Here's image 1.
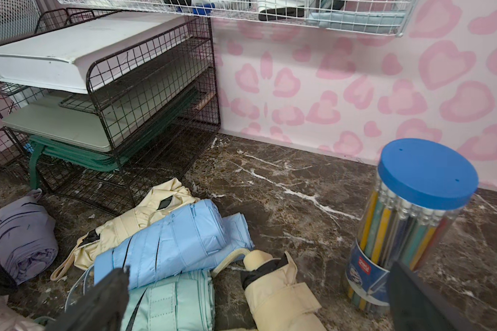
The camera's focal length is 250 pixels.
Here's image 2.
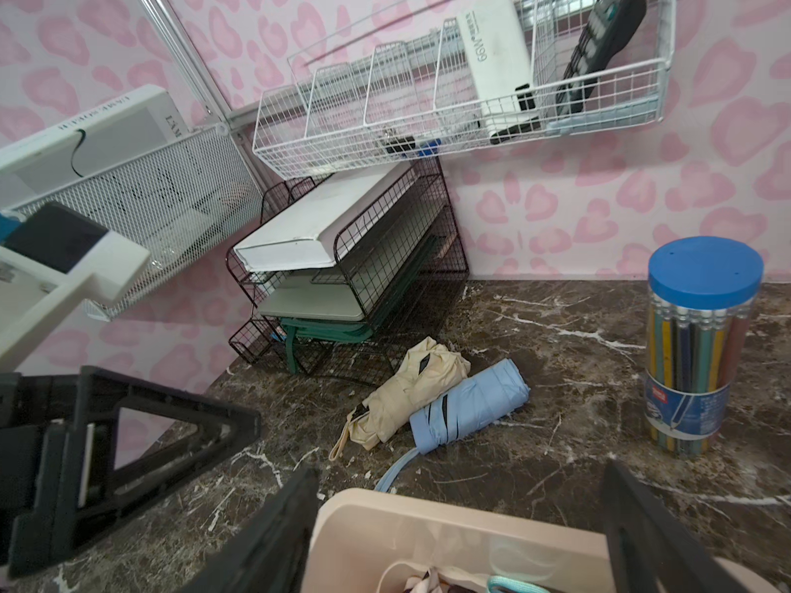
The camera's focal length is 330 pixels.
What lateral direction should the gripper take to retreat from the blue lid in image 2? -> Left.
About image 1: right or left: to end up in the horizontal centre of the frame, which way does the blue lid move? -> Left.
